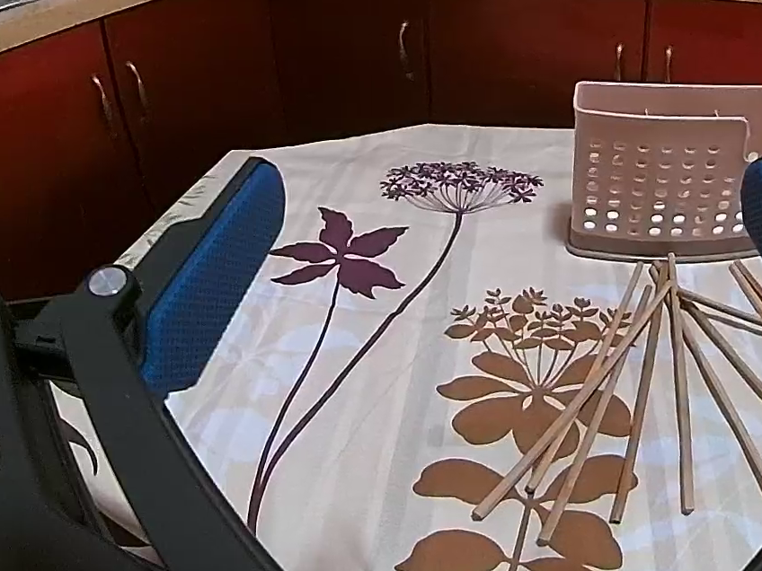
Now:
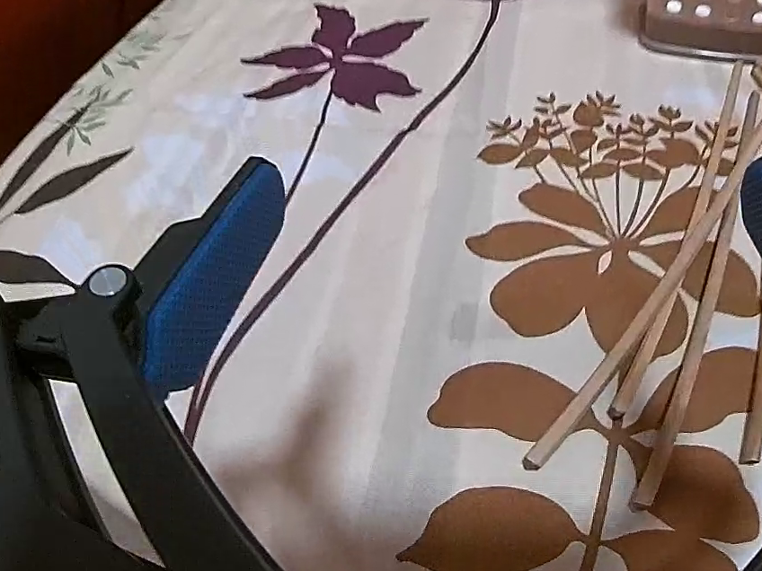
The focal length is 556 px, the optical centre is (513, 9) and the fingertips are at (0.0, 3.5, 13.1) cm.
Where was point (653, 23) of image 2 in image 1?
[576, 236]
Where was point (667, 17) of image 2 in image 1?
[585, 232]
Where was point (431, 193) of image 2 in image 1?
[413, 357]
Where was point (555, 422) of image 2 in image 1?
[491, 493]
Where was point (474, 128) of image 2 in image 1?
[443, 314]
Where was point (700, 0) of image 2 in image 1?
[608, 221]
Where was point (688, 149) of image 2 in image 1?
[592, 328]
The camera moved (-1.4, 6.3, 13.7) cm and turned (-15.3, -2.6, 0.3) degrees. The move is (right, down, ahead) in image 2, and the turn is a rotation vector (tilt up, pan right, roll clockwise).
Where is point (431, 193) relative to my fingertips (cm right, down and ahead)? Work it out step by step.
Match in image 1: (413, 357)
Lens distortion: too large to triangulate
Depth ≈ 26.0 cm
Right of the camera ≈ -4.0 cm
Down from the camera ≈ 9.1 cm
Offset = (right, down, depth) − fingertips = (-4.0, 9.1, 26.0) − (0.0, 3.5, 13.1) = (-4.0, 5.6, 12.9) cm
If I closed now, would that point be between the fingertips? no
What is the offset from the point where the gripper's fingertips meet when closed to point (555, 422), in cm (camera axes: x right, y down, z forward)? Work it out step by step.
Match in image 1: (491, 493)
Lens distortion: too large to triangulate
Depth ≈ 15.7 cm
Right of the camera ≈ 1.5 cm
Down from the camera ≈ 14.8 cm
Offset = (right, down, depth) − fingertips = (1.5, 14.8, 15.7) − (0.0, 3.5, 13.1) = (1.5, 11.3, 2.6) cm
If I closed now, would that point be between the fingertips? no
